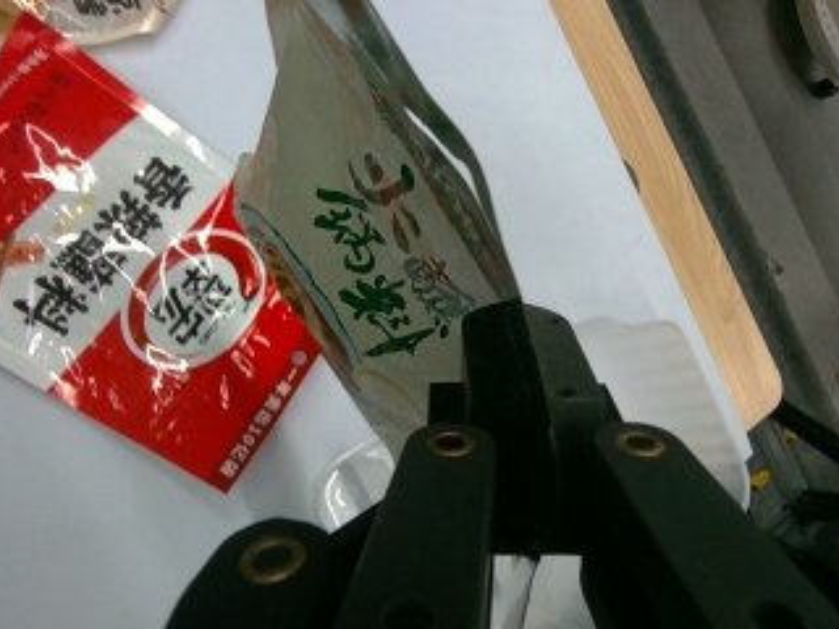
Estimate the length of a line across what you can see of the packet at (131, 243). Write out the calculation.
Actual span ~ 15.5 cm
Edges: (37, 386), (199, 141)
Span in the image = sqrt((199 - 37)**2 + (386 - 141)**2) = 294 px
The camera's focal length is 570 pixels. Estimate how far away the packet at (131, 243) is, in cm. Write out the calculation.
Depth = focal length * actual span / span in the image = 570 * 15.5 / 294 = 30.1 cm
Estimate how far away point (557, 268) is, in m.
0.42
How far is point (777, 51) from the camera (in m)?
1.60
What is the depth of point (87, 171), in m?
0.29
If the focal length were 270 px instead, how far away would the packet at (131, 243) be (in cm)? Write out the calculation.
Depth = focal length * actual span / span in the image = 270 * 15.5 / 294 = 14.2 cm
